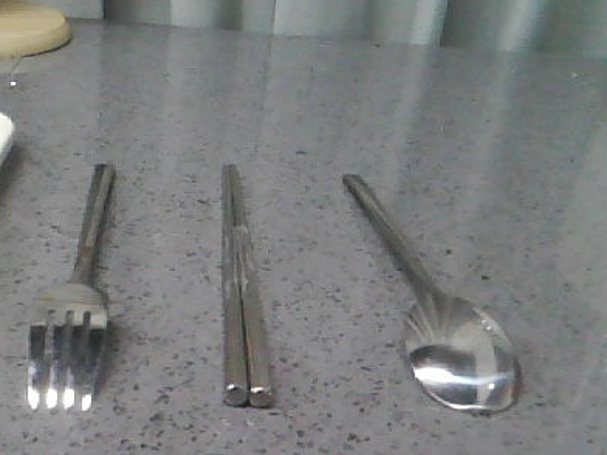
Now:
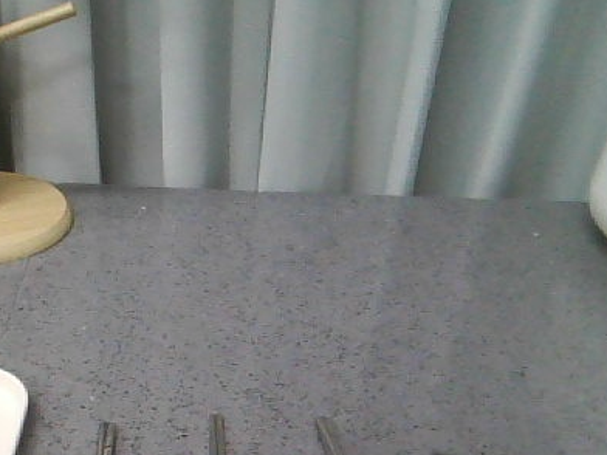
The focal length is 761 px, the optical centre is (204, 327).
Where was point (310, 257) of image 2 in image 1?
[331, 76]
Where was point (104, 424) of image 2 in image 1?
[101, 166]
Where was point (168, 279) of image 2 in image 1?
[175, 80]
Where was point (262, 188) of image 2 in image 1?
[277, 31]
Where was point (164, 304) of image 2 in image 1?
[171, 95]
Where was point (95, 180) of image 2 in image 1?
[96, 16]
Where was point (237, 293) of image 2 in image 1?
[252, 93]
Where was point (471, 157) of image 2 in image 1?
[503, 4]
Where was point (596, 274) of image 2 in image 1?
out of view
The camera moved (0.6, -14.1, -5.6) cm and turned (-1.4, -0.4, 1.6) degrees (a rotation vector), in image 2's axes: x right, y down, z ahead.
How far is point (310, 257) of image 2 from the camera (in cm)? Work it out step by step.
Same point in image 1: (331, 76)
Lens distortion: small
Corrected for the turn = (331, 76) rotated by (1.4, 0.4, -1.6) degrees = (330, 51)
Disparity in y = 51 - 257 = -206 px
Pixels from centre = 51 - 327 = -276 px
Depth = (focal length * move down - pixels from centre * move ahead) / disparity = (761 * (-14.1) - (-276) * (-5.6)) / (-206) = (-10730.1 - 1545.6) / (-206) = -12275.7 / (-206) = 59.6 cm
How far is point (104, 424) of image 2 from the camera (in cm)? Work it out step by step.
Same point in image 1: (101, 166)
Lens distortion: small
Corrected for the turn = (101, 166) rotated by (1.4, 0.4, -1.6) degrees = (101, 150)
Disparity in y = 150 - 424 = -274 px
Pixels from centre = 150 - 327 = -177 px
Depth = (focal length * move down - pixels from centre * move ahead) / disparity = (761 * (-14.1) - (-177) * (-5.6)) / (-274) = (-10730.1 - 991.2) / (-274) = -11721.3 / (-274) = 42.8 cm
